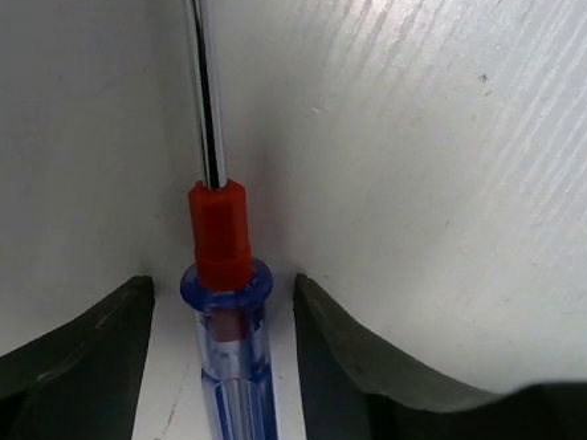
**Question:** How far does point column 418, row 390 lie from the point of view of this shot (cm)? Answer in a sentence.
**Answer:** The estimated depth of point column 418, row 390 from the camera is 7.3 cm.

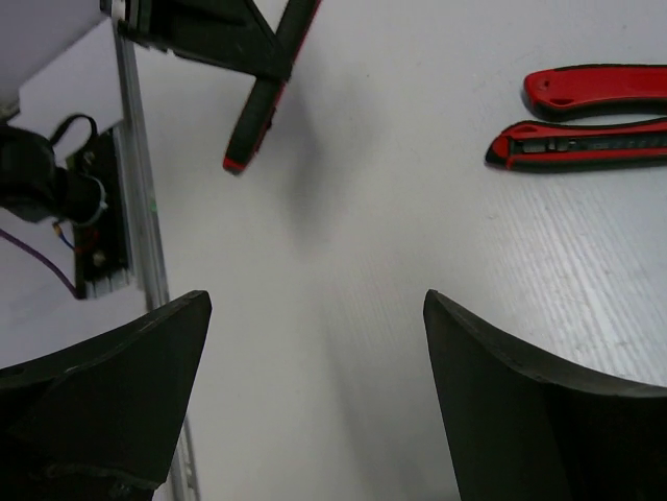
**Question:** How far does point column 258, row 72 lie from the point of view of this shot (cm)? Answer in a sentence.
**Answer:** The estimated depth of point column 258, row 72 from the camera is 23.7 cm.

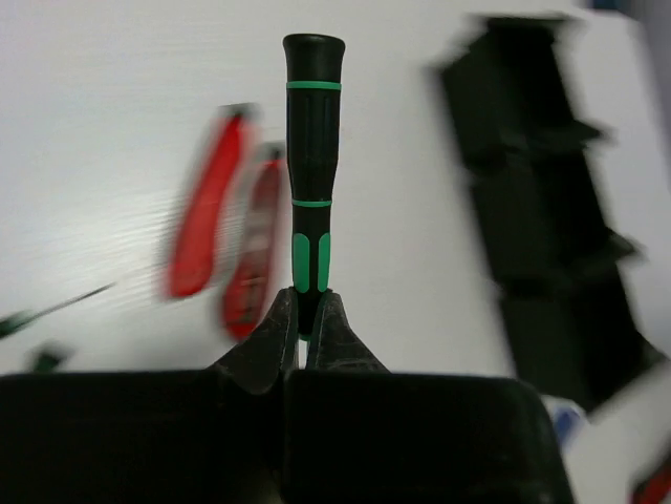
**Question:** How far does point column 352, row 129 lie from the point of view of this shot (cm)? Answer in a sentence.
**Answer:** The estimated depth of point column 352, row 129 from the camera is 36.2 cm.

